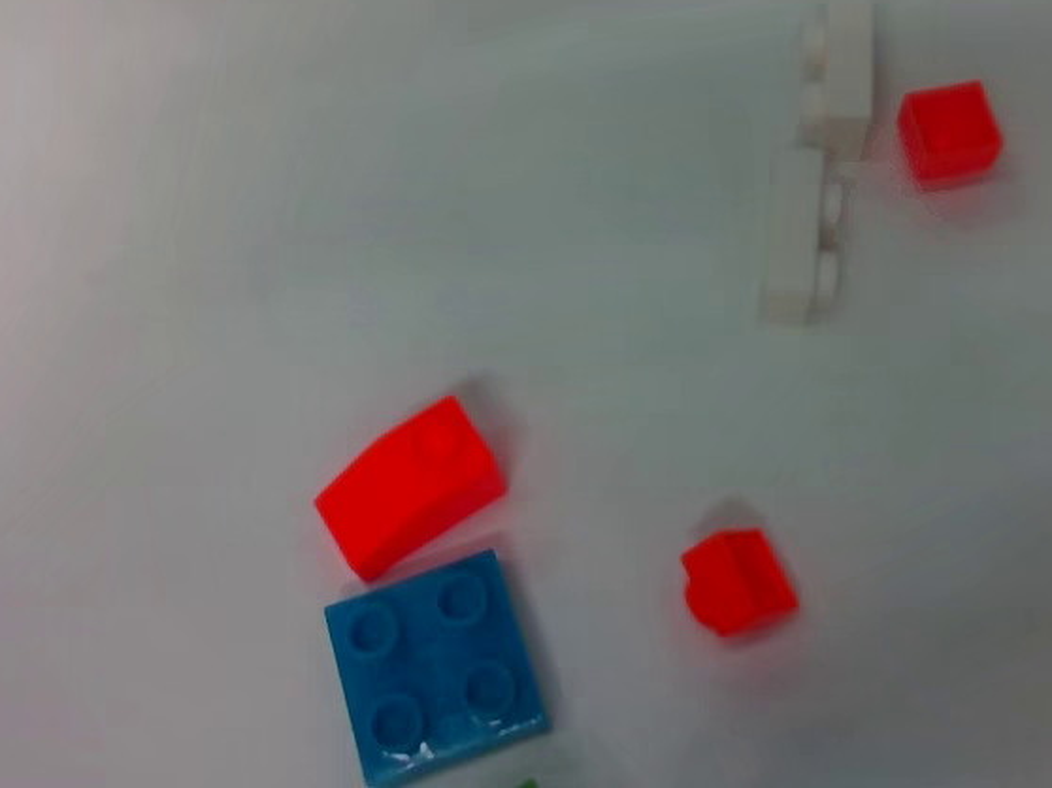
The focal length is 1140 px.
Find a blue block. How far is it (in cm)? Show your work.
Location: (440, 685)
Endpoints: (346, 699), (523, 640)
Size in pixels = √((523 − 346)² + (699 − 640)²) = 187 px
True size ≈ 3.0 cm
Distance = focal length × true size ÷ size in pixels = 1140 × 3.0 ÷ 187 = 18.3 cm
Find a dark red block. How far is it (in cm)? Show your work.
Location: (951, 132)
Endpoints: (938, 89), (965, 183)
Size in pixels = √((965 − 938)² + (183 − 89)²) = 98 px
True size ≈ 2.1 cm
Distance = focal length × true size ÷ size in pixels = 1140 × 2.1 ÷ 98 = 24.4 cm
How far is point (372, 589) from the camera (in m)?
0.205
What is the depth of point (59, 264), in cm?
23.7
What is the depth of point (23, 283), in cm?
23.6
